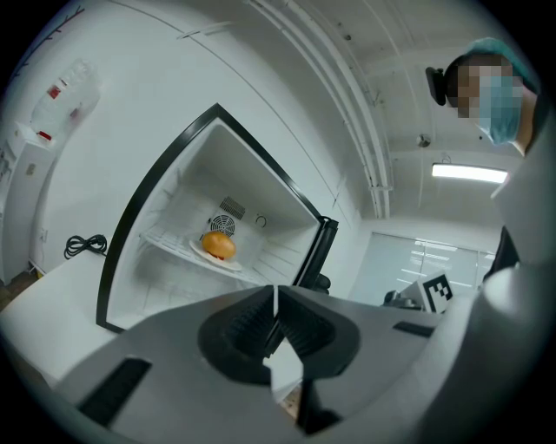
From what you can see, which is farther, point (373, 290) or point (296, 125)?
point (373, 290)

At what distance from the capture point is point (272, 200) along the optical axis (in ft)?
1.255

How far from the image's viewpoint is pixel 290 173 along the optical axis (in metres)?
1.169

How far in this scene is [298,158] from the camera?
119.3cm

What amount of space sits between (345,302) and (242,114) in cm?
117.2

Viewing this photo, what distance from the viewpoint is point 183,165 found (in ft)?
0.620

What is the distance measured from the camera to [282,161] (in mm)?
1092

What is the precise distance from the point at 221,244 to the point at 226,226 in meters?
0.122

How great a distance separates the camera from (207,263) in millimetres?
244

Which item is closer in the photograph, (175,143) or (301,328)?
(301,328)

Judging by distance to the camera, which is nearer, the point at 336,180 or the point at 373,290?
the point at 336,180

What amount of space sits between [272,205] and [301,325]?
1.183 ft

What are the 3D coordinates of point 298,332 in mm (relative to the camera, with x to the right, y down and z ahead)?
(15, 80, 77)

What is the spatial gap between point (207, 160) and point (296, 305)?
386 millimetres

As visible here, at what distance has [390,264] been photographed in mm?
2042

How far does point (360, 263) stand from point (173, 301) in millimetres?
2998

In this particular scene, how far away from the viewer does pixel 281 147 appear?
1058 millimetres

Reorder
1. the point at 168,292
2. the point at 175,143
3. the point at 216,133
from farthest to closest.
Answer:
the point at 168,292 → the point at 216,133 → the point at 175,143

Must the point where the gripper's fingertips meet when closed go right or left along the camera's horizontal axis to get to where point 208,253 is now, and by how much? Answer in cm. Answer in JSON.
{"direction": "left", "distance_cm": 17.8}

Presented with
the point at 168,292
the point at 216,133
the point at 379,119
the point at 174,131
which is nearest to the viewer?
the point at 216,133

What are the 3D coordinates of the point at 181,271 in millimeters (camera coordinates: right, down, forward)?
(-299, 155, 338)

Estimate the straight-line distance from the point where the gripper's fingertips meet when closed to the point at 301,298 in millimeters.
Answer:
31

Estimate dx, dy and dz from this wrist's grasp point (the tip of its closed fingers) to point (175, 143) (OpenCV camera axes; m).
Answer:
(-0.162, -0.171, 0.039)

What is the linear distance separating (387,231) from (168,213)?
328.5 centimetres

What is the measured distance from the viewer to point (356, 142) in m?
1.444

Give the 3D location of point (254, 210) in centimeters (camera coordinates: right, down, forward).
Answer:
(-8.4, -4.4, 48.0)

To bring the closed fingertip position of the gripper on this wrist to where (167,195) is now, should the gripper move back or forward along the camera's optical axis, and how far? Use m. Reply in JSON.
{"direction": "forward", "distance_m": 0.100}
